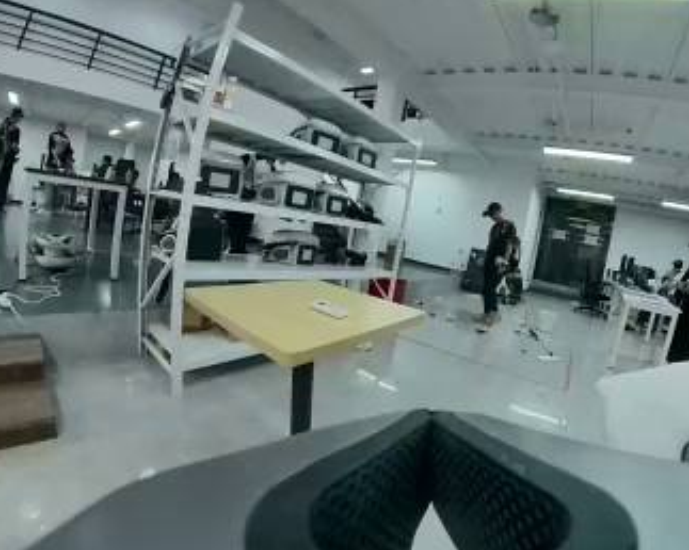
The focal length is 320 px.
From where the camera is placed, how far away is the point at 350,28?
240.6 cm

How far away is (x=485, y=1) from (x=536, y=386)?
3.017 metres

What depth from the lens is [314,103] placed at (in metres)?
2.213

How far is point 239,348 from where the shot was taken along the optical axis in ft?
6.256

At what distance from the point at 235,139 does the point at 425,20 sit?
189.9 centimetres

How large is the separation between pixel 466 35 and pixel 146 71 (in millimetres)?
6682

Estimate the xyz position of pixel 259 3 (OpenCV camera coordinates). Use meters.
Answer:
(-1.550, -4.147, 4.159)

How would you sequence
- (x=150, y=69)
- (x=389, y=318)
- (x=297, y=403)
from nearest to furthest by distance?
(x=389, y=318), (x=297, y=403), (x=150, y=69)

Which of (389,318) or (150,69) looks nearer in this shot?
(389,318)

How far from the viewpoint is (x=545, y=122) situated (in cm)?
347.7

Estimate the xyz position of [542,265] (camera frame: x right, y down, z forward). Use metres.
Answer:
(3.552, -0.151, 5.072)

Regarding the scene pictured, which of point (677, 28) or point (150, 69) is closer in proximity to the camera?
point (677, 28)

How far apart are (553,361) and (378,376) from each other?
177.4cm

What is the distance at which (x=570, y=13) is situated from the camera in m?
1.534

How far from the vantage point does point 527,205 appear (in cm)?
460.6

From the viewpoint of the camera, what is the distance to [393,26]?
2.475 m

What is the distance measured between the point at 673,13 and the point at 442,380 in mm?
3139

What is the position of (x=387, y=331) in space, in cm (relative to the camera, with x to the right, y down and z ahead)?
(12.1, 16.6, 93.0)

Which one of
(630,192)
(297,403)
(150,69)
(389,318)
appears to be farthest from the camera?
(150,69)

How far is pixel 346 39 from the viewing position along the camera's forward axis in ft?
8.118

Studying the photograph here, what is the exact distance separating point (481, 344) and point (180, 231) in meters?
2.724

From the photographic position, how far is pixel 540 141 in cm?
404.9
